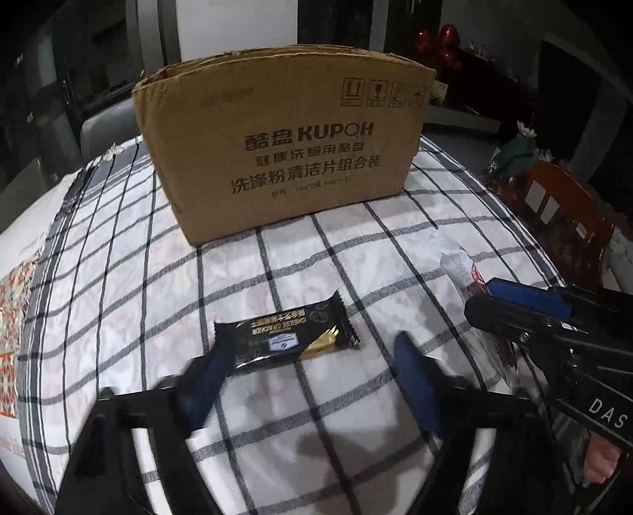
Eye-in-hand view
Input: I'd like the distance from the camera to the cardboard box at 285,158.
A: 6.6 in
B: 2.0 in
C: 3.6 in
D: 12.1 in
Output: A
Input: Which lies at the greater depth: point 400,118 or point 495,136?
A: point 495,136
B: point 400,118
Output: A
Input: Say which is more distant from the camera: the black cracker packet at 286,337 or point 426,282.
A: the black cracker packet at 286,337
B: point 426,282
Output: B
